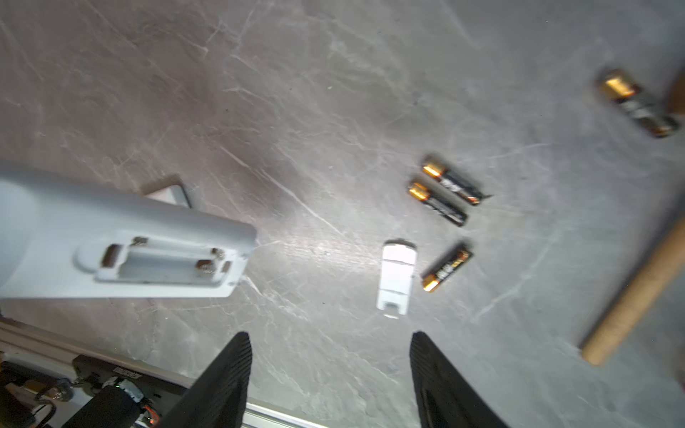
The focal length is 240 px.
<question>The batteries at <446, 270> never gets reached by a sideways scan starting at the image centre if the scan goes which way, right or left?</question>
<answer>Left.</answer>
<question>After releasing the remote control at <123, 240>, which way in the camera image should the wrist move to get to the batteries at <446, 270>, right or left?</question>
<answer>Right.</answer>
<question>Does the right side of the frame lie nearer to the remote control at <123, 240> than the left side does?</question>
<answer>No.</answer>
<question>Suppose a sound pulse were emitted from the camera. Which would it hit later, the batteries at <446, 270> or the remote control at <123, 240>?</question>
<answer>The batteries.</answer>
